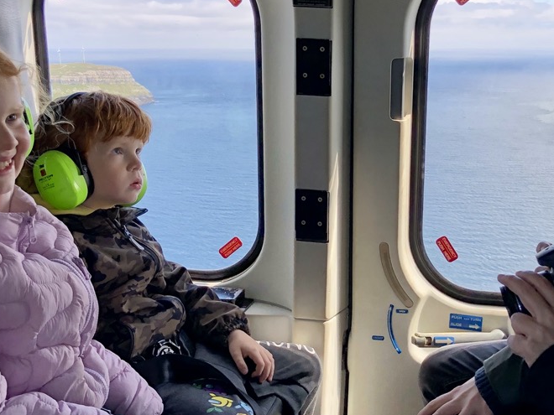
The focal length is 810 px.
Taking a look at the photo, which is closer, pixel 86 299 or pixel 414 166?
pixel 86 299

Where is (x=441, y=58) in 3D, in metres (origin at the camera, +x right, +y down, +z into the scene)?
(0.62, -0.57, 3.04)

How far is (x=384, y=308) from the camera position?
326 cm

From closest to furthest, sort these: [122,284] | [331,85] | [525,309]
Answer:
1. [525,309]
2. [122,284]
3. [331,85]

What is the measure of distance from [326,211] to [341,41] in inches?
25.1

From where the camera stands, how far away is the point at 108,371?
6.94ft

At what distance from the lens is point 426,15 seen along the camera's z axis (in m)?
2.99

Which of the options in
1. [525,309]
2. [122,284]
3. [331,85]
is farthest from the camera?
[331,85]

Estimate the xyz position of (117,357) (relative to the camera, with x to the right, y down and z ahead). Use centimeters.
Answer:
(-42, 40, 221)

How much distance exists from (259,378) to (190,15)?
1.43m

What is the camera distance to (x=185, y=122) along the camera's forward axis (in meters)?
3.36

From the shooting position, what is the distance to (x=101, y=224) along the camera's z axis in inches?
100

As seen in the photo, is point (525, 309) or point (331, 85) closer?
point (525, 309)

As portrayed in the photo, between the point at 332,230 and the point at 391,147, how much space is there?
1.28ft

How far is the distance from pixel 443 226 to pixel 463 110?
1.56 feet

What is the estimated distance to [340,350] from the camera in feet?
10.8

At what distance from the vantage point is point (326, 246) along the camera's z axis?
3.10 m

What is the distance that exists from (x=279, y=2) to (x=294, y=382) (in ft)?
4.55

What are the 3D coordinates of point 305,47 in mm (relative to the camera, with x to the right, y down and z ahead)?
(107, -578, 2933)

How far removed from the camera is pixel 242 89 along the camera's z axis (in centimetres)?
321

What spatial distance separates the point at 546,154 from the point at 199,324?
1493 mm

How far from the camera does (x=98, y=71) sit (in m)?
3.41

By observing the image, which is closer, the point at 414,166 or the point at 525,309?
the point at 525,309
